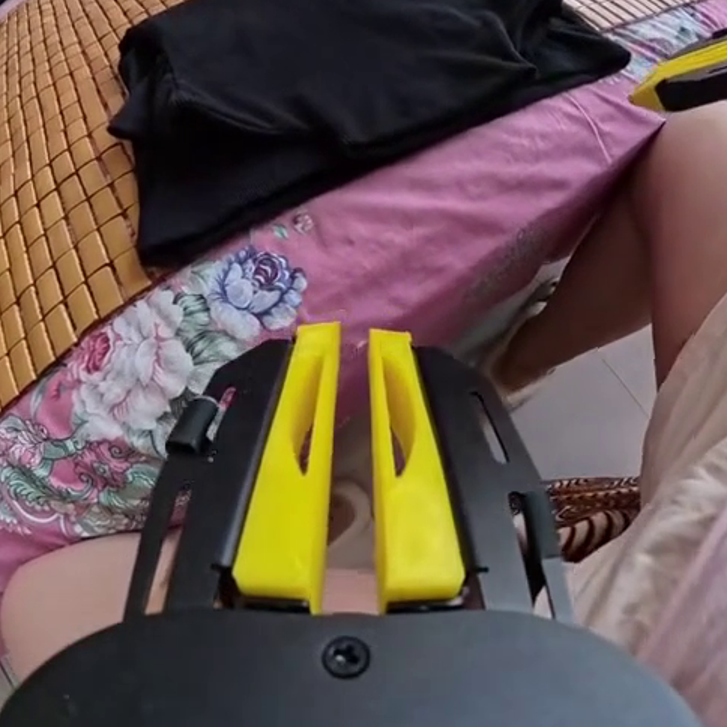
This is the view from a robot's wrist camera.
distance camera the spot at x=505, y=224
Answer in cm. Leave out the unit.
27.4
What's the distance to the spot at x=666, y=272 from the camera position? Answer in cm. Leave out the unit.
26.5
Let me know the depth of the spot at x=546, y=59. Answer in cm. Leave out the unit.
26.5
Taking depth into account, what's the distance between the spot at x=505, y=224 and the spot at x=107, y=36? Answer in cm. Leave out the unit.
49.0
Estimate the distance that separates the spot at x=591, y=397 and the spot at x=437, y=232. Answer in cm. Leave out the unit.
57.6
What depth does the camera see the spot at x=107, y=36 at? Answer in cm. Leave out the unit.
34.1
